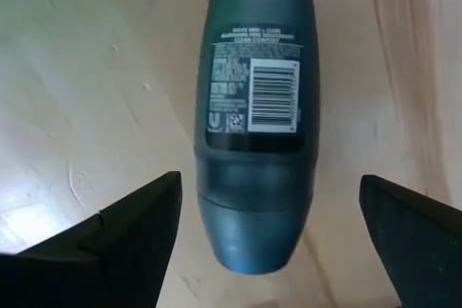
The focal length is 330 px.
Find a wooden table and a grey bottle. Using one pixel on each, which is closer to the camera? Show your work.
Wooden table: pixel (38, 147), depth ~ 14.6 cm
Grey bottle: pixel (252, 97), depth ~ 9.2 cm
Compare the depths: 9.2 < 14.6
Closer: grey bottle
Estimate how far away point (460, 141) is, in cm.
14.3
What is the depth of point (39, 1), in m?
0.117
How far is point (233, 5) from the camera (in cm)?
9.3
